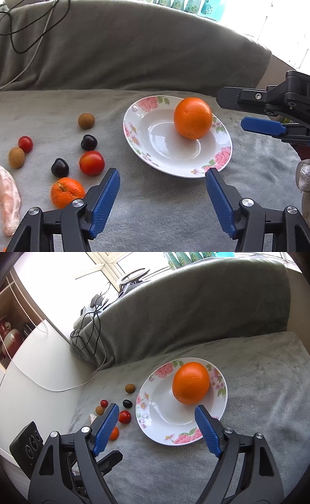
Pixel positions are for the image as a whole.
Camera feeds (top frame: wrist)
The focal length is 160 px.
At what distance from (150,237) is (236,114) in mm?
356

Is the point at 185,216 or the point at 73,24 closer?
the point at 185,216

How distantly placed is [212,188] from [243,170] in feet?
0.63

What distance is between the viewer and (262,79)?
0.45 metres

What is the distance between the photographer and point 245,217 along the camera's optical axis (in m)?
0.06

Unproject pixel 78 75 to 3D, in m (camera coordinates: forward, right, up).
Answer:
(0.331, -0.178, 0.116)

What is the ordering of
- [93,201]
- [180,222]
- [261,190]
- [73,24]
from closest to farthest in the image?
[93,201] < [180,222] < [261,190] < [73,24]

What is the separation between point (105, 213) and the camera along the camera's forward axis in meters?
0.08

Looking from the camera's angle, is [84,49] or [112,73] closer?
[84,49]

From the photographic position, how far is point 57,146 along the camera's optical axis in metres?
0.21

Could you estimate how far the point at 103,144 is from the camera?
9.20 inches

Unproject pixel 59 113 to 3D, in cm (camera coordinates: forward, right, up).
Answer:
(25.7, -17.3, 2.3)

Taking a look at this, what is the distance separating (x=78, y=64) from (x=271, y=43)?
1672mm

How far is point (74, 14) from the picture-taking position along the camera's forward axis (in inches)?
9.38

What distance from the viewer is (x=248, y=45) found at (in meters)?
0.35

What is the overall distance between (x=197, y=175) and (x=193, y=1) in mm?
736

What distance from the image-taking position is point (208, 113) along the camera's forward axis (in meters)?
0.25
